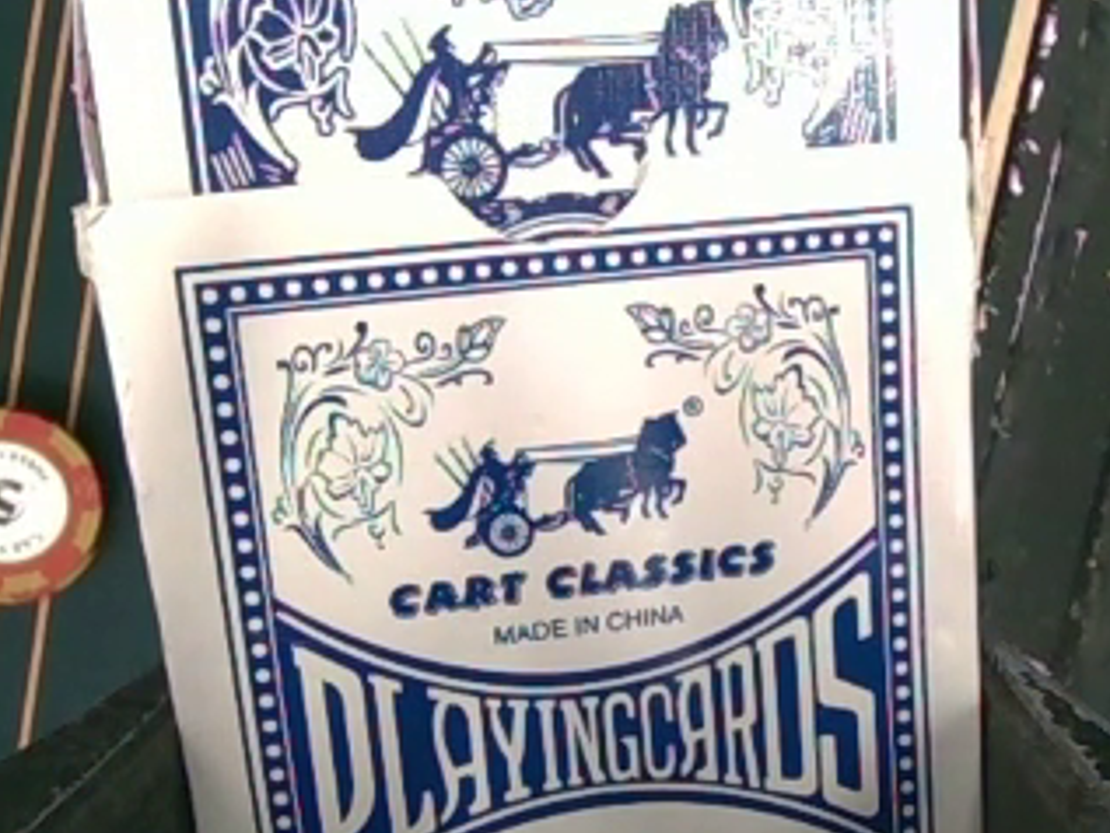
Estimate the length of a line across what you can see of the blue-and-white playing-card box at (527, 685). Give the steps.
Physical size: about 6.2 cm
Endpoints: (179, 713), (972, 650)
Apparent size = sqrt((972 - 179)^2 + (713 - 650)^2) = 795 px
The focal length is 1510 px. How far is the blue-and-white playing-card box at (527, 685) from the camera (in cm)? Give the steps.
Distance from the camera = focal length * physical size / apparent size = 1510 * 6.2 / 795 = 11.8 cm
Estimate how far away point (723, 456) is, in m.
0.12
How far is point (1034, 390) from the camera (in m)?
0.36
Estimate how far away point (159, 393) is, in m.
0.11
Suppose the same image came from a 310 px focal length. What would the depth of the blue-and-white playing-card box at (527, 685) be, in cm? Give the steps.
Distance from the camera = focal length * physical size / apparent size = 310 * 6.2 / 795 = 2.4 cm
